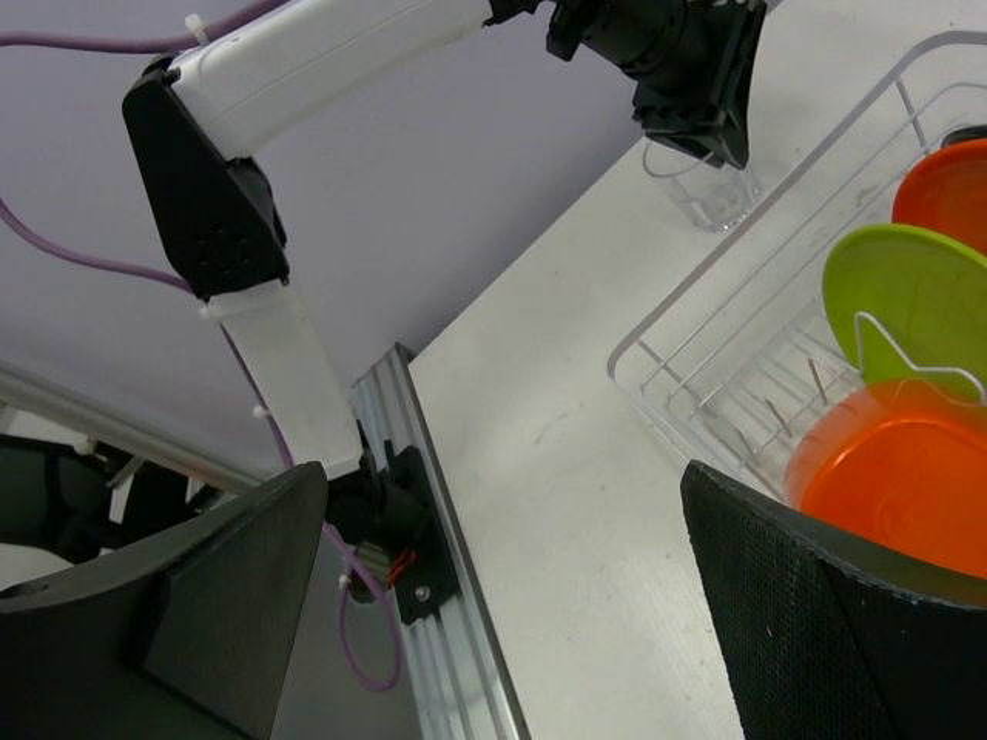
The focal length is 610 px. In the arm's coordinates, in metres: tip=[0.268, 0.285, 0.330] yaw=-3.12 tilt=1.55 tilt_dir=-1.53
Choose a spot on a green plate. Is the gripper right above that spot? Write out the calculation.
Green plate: at (910, 276)
Going straight down, the gripper lands at: (848, 679)
Offset right in the image ≈ 0.114 m
Offset up in the image ≈ 0.162 m
Image right, in the arm's axes = (cos(yaw), sin(yaw)) = (cos(-3.12), sin(-3.12)) = (-1.000, -0.022)
Image up, in the arm's axes = (-sin(yaw), cos(yaw)) = (0.022, -1.000)
Move = offset right · image right + offset up · image up = 0.114 · (-1.000, -0.022) + 0.162 · (0.022, -1.000) = (-0.110, -0.165) m
Target = tip + move = (0.268, 0.285) + (-0.110, -0.165) = (0.158, 0.120) m
Length of the move = √((-0.110)² + (-0.165)²) = 0.198 m
Lined up (within 0.02 m)? 0.198 ≥ 0.02, so no
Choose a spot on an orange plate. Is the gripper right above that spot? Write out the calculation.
Orange plate: at (889, 469)
Going straight down, the gripper lands at: (848, 679)
Offset right in the image ≈ 0.068 m
Offset up in the image ≈ 0.052 m
Image right, in the arm's axes = (cos(yaw), sin(yaw)) = (cos(-3.12), sin(-3.12)) = (-1.000, -0.022)
Image up, in the arm's axes = (-sin(yaw), cos(yaw)) = (0.022, -1.000)
Move = offset right · image right + offset up · image up = 0.068 · (-1.000, -0.022) + 0.052 · (0.022, -1.000) = (-0.067, -0.053) m
Target = tip + move = (0.268, 0.285) + (-0.067, -0.053) = (0.201, 0.232) m
Length of the move = √((-0.067)² + (-0.053)²) = 0.085 m
Lined up (within 0.02 m)? 0.085 ≥ 0.02, so no
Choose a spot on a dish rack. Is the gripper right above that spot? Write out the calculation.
Dish rack: at (734, 366)
Going straight down, the gripper lands at: (848, 679)
Offset right in the image ≈ -0.010 m
Offset up in the image ≈ 0.234 m
Image right, in the arm's axes = (cos(yaw), sin(yaw)) = (cos(-3.12), sin(-3.12)) = (-1.000, -0.022)
Image up, in the arm's axes = (-sin(yaw), cos(yaw)) = (0.022, -1.000)
Move = offset right · image right + offset up · image up = -0.010 · (-1.000, -0.022) + 0.234 · (0.022, -1.000) = (0.015, -0.234) m
Target = tip + move = (0.268, 0.285) + (0.015, -0.234) = (0.283, 0.051) m
Length of the move = √(0.015² + (-0.234)²) = 0.234 m
Lined up (within 0.02 m)? 0.234 ≥ 0.02, so no
